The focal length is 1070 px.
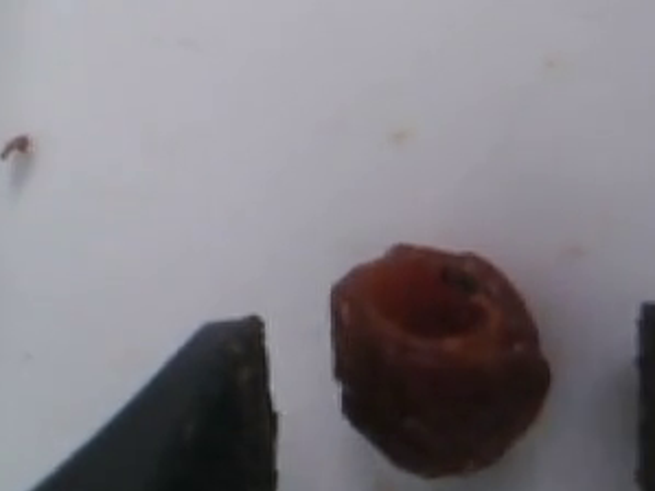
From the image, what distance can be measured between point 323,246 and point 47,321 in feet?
0.144

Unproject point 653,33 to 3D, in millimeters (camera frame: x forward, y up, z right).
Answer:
(119, 24, 37)

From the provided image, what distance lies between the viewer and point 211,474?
100 millimetres

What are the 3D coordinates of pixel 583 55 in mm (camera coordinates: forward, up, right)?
(123, 22, 30)

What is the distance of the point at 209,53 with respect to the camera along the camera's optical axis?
0.141 metres

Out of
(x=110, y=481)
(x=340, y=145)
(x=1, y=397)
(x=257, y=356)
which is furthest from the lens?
(x=1, y=397)

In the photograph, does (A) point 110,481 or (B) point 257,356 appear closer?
(A) point 110,481

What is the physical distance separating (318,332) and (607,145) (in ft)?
0.149

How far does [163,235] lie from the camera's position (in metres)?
0.150

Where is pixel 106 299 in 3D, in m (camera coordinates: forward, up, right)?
(0.155, -0.007, -0.030)

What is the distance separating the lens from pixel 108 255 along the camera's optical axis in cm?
15.4

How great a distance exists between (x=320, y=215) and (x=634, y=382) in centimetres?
4.4

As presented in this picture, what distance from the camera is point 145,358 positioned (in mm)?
155

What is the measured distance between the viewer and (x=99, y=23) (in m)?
0.146

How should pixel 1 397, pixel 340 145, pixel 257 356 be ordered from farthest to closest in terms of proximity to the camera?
pixel 1 397, pixel 340 145, pixel 257 356

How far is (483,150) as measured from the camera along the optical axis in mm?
130

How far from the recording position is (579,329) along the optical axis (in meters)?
0.131

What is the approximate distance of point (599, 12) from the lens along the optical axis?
121 millimetres

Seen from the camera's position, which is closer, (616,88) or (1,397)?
(616,88)

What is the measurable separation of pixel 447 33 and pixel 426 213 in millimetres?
23

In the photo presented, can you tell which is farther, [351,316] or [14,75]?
[14,75]
